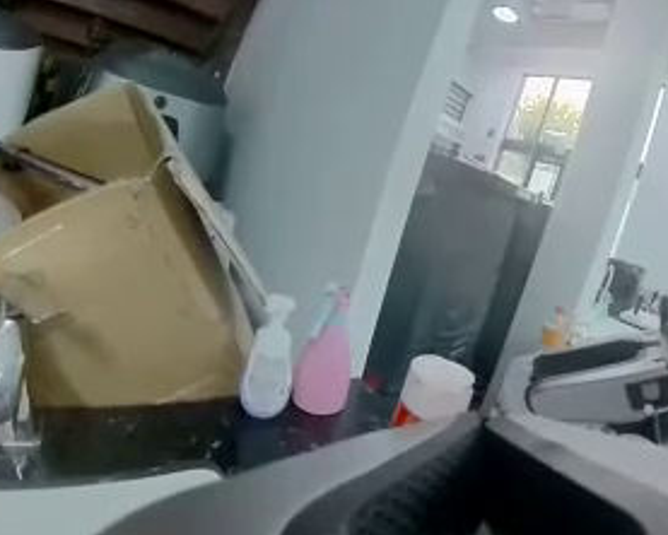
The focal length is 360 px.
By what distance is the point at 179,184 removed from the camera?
1.181 feet

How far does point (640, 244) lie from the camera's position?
334.9cm

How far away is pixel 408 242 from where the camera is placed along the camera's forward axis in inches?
42.65

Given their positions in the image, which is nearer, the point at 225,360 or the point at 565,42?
the point at 225,360

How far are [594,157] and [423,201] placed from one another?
789 millimetres

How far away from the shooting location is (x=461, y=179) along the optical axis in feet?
3.384

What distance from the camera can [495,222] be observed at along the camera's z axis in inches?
47.86

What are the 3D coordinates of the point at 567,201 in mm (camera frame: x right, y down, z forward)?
(918, -269, 1229)

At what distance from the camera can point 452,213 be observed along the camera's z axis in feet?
3.507

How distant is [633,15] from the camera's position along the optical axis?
96.8 cm

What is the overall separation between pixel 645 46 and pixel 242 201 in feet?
5.995

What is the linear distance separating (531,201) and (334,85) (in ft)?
2.838

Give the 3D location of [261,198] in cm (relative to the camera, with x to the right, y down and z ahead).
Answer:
(-27.8, -25.4, 143.4)

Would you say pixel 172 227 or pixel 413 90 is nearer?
pixel 172 227

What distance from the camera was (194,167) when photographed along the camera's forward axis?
137.4cm

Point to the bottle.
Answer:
(430, 391)

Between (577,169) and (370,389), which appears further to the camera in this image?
(577,169)

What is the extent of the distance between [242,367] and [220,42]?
2191mm
